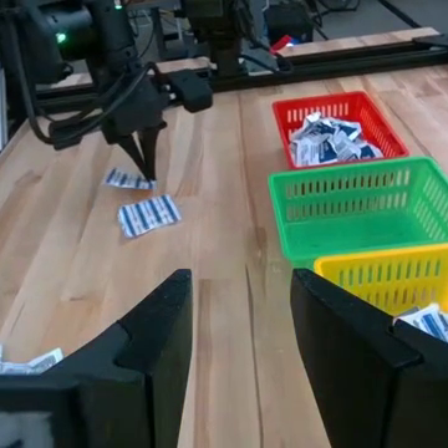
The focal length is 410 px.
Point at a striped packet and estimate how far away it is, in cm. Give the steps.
Position in the image: (152, 213)
Endpoints: (121, 224), (175, 205)
Size in the image = √((175 − 121)² + (224 − 205)²) = 57 px
True size ≈ 6.3 cm
Distance = focal length × true size ÷ size in the image = 410 × 6.3 ÷ 57 = 45.3 cm
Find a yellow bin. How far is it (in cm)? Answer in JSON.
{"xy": [408, 278], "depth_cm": 30.1}
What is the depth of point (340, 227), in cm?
39.6
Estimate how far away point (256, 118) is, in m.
0.597
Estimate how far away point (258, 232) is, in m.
0.410
